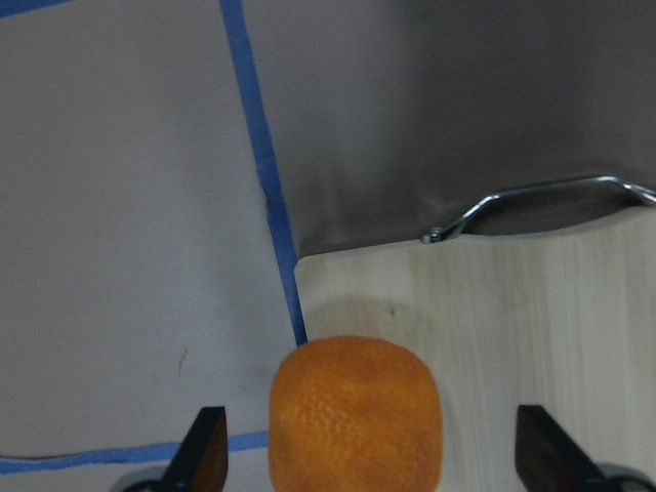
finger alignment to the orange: 4 mm left, 3 mm up.
